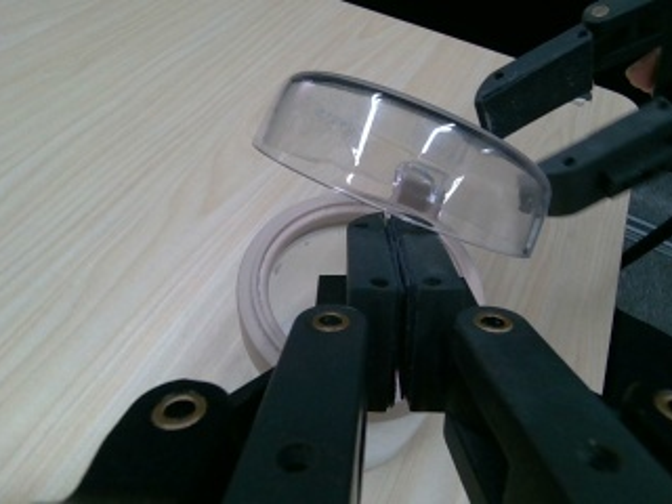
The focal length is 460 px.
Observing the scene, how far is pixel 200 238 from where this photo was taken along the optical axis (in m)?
0.270

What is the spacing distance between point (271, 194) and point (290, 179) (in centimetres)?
1.8

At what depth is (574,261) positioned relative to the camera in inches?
10.98

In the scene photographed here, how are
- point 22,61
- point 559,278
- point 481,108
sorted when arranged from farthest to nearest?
point 22,61
point 559,278
point 481,108

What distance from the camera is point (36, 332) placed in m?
0.229

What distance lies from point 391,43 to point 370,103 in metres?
0.377

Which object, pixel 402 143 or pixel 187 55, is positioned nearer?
pixel 402 143

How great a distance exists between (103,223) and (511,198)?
249 millimetres

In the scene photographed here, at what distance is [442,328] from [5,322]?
23.7 cm

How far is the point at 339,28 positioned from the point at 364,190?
0.395 metres

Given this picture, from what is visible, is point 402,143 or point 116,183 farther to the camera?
point 116,183

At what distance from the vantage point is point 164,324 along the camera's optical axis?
236 mm

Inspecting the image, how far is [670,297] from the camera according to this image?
1074 mm

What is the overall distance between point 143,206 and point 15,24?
250mm

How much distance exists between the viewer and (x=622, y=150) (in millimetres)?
123

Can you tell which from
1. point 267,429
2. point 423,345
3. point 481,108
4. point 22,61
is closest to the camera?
point 267,429

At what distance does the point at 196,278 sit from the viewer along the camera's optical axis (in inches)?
9.97

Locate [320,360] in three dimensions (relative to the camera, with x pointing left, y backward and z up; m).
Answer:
(0.002, -0.066, -0.016)

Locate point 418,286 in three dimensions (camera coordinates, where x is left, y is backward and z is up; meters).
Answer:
(-0.015, -0.081, -0.006)

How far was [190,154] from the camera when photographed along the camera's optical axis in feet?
1.023

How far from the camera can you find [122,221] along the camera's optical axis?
0.274 m

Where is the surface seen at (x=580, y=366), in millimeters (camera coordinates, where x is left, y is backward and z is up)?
(-130, -236, -61)

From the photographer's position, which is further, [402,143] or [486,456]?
[402,143]
